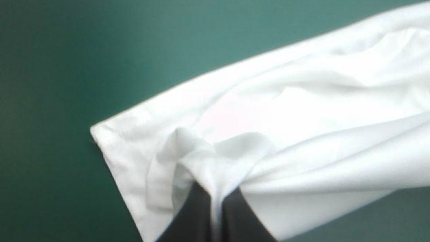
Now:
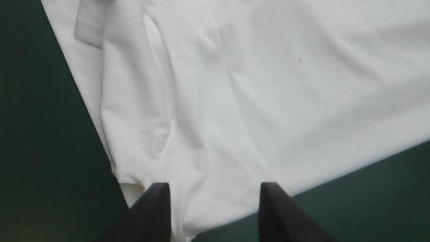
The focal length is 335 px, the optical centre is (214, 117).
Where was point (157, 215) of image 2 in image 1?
on the gripper
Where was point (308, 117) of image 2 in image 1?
out of view
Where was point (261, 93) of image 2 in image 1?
out of view
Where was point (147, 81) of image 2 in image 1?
out of view
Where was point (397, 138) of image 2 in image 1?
out of view
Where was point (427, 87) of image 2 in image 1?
out of view
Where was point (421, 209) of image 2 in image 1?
out of view
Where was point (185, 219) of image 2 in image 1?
out of view
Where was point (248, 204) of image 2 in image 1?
out of view
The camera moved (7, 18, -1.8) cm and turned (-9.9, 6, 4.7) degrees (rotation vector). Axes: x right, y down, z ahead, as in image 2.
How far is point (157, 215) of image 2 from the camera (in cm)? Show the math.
In image 1: it moves with the camera, so can't triangulate
Depth ≈ 9.6 cm
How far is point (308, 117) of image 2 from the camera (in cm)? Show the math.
In image 1: out of view, so can't triangulate
Depth ≈ 34.5 cm
